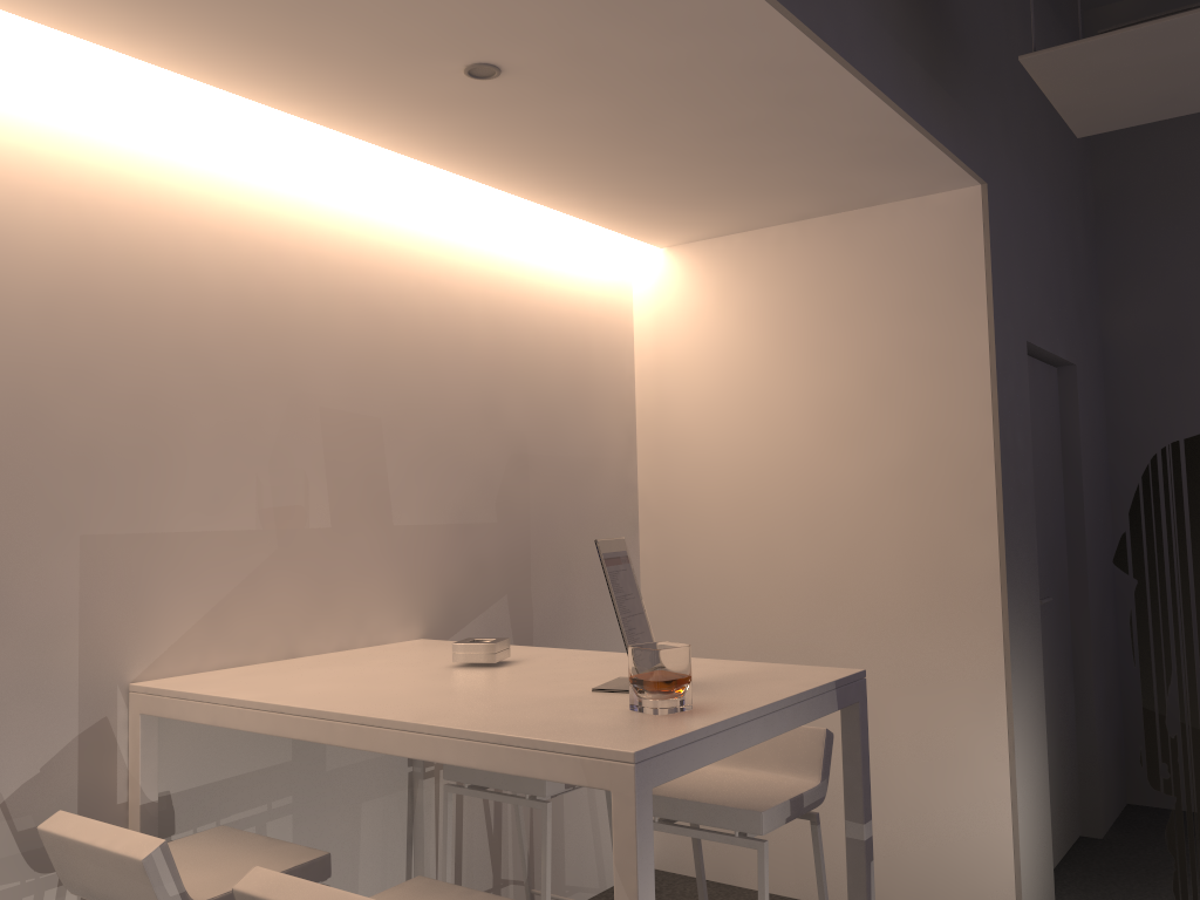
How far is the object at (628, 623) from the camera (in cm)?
234.4
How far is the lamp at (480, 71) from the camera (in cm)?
262.2
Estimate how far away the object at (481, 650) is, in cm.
275.4
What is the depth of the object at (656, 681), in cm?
205.3
